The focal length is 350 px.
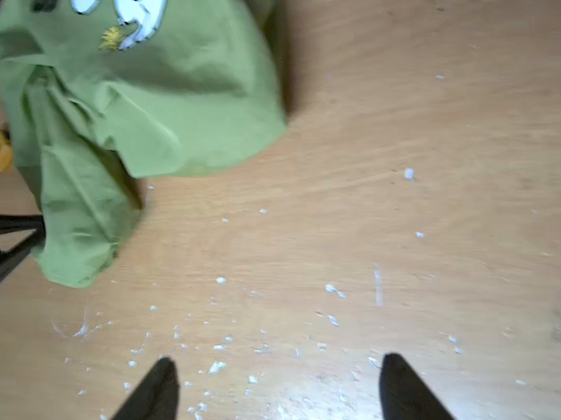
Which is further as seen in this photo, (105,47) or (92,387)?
(92,387)

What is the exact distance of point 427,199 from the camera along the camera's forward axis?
0.27 m

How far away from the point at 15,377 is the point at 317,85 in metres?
0.60

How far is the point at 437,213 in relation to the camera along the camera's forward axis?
271 mm

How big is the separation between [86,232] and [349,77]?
0.31 metres

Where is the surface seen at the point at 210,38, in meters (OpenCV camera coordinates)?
(-0.059, -0.137, 0.283)

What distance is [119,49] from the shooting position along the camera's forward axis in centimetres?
33.1

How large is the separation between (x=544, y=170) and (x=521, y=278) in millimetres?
71

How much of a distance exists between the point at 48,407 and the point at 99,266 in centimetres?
25.5

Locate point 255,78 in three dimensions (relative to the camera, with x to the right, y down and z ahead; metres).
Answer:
(-0.020, -0.101, 0.275)

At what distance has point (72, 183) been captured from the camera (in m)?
0.38

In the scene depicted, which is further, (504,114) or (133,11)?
(133,11)

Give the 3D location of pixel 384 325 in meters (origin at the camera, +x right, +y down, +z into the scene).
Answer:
(0.082, 0.084, 0.290)

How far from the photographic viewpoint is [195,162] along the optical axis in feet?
1.07

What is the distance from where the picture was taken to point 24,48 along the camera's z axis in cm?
40.6

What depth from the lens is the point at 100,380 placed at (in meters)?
0.45

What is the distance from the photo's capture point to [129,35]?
0.33m

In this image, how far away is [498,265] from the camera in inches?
9.95

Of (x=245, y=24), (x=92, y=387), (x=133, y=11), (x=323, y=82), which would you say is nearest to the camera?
(x=245, y=24)

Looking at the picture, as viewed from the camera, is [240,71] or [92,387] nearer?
[240,71]

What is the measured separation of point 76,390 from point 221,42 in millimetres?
457

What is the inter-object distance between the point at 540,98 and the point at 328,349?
0.24 metres

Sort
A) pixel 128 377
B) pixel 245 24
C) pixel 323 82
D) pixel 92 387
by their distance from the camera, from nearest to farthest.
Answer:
pixel 245 24
pixel 323 82
pixel 128 377
pixel 92 387
